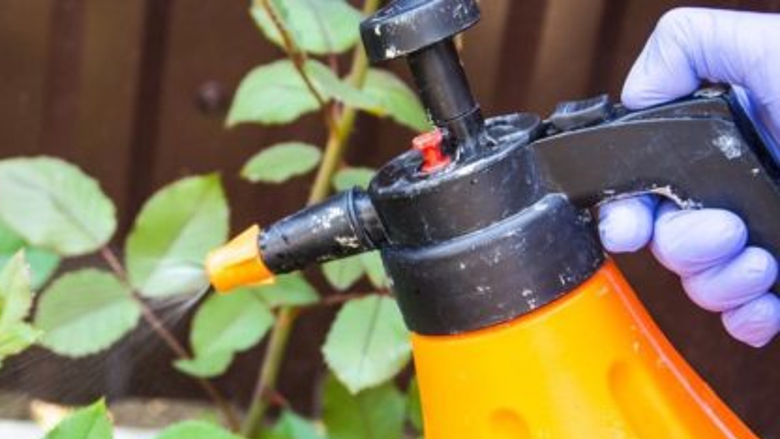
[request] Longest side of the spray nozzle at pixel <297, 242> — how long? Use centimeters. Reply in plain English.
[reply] I'd say 5.8 centimeters.
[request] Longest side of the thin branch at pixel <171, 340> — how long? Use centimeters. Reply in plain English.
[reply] I'd say 10.2 centimeters.
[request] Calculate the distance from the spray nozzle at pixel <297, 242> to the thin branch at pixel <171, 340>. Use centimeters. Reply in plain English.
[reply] My estimate is 24.5 centimeters.
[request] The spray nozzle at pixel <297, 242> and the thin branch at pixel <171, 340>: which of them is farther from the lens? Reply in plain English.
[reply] the thin branch
